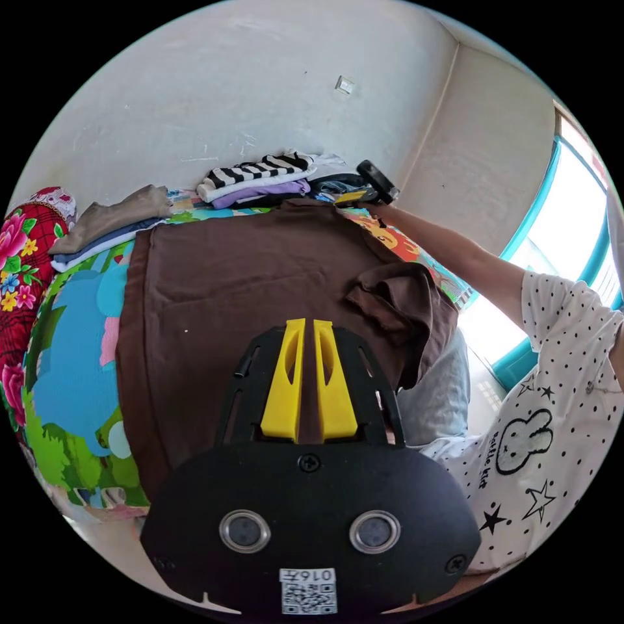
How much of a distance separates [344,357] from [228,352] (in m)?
0.219

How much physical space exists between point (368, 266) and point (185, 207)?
76.1 centimetres

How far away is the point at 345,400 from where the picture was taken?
0.071 metres

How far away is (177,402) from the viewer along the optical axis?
18.6 cm

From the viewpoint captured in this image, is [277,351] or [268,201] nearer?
[277,351]

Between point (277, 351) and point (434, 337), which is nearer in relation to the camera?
point (277, 351)

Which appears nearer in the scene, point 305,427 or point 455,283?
point 305,427

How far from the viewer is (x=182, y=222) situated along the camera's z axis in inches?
18.58

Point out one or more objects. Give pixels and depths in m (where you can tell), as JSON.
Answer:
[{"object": "cartoon-print mat", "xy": [72, 365]}, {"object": "brown t-shirt", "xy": [261, 285], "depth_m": 0.354}]

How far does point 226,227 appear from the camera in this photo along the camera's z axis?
0.480m

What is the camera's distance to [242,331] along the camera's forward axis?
0.921 ft

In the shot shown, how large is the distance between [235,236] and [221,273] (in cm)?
17.3

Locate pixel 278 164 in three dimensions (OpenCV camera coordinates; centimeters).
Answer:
(-19.1, -77.9, 72.4)

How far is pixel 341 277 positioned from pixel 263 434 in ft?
1.298

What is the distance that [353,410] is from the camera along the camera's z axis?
0.067m

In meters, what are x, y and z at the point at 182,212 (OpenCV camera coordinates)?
(-0.519, -0.414, 0.529)

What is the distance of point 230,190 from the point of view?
1.828 feet

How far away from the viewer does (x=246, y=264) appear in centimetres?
38.5
